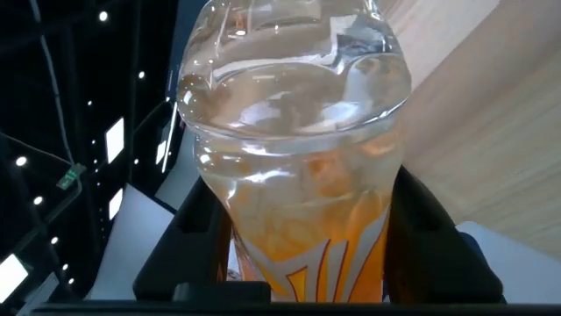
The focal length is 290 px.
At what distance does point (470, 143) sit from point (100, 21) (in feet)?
10.48

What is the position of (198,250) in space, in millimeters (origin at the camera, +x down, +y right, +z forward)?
(25, -21, 75)

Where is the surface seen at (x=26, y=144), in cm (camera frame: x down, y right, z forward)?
(-10.3, -218.3, 244.1)

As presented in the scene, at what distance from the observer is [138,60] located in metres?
3.29

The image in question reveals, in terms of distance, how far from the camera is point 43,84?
7.718ft

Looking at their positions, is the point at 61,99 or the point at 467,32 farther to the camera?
the point at 61,99

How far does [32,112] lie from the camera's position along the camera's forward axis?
2.37m

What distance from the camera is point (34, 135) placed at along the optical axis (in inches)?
97.21

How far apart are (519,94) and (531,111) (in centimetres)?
2.4

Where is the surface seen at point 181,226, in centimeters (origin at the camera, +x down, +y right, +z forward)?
(2.0, -2.8, 8.2)

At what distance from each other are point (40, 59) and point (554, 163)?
9.899 feet

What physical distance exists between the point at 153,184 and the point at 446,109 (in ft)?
16.56

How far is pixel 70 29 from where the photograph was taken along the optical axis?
236.3 cm

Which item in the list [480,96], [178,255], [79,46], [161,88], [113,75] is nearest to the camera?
[178,255]

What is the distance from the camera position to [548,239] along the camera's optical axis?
168 mm

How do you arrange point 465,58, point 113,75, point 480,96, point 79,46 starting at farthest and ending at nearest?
point 113,75 > point 79,46 > point 465,58 > point 480,96

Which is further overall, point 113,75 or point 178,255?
point 113,75

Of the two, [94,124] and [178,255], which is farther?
[94,124]

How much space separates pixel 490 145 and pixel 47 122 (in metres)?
3.23

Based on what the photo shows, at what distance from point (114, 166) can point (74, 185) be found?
624mm

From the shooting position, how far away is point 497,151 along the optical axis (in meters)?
0.23

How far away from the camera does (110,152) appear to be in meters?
3.55

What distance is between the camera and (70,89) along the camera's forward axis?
8.563 ft
